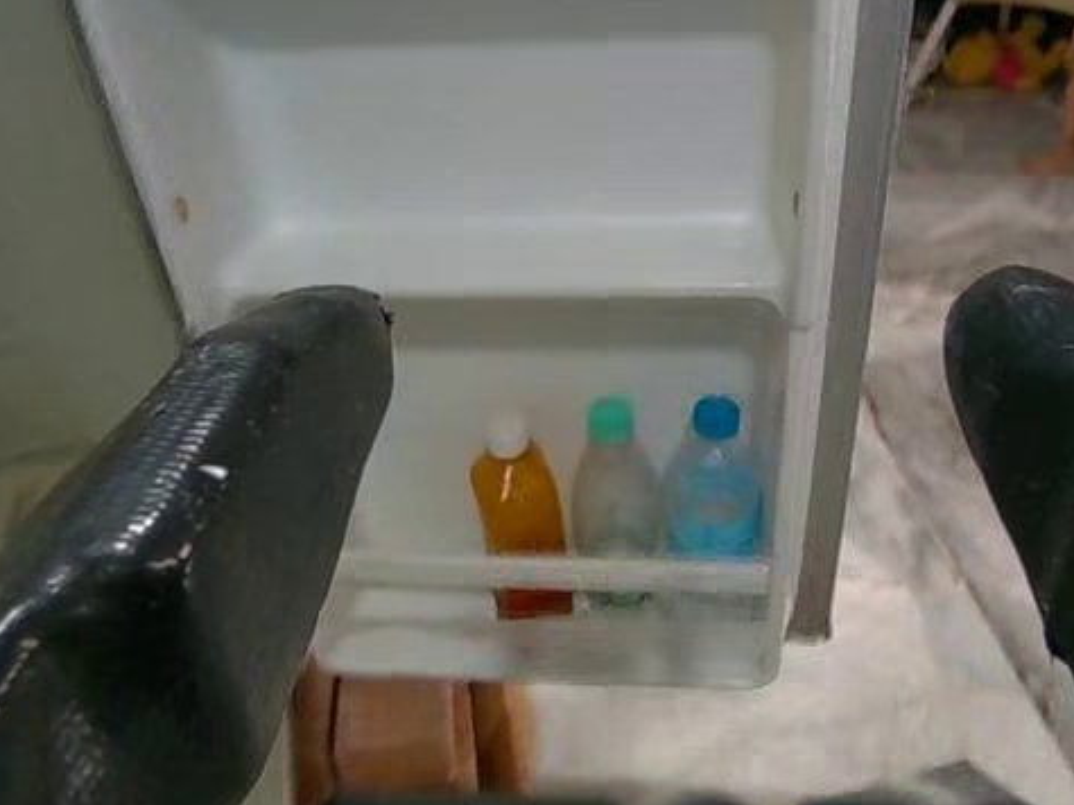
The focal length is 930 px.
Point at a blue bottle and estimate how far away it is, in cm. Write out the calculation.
Pixel: (715, 485)
Opposite edges: (665, 477), (756, 477)
Span in pixels = 756 − 665 = 91 px
Actual span ≈ 5.9 cm
Distance = focal length × actual span ÷ span in pixels = 930 × 5.9 ÷ 91 = 60.3 cm
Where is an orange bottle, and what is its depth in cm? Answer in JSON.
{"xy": [518, 507], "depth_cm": 62.2}
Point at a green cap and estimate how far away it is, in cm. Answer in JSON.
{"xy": [611, 419], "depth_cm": 59.1}
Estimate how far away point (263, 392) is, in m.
0.071
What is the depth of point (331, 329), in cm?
8.6
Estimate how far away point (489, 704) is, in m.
0.912
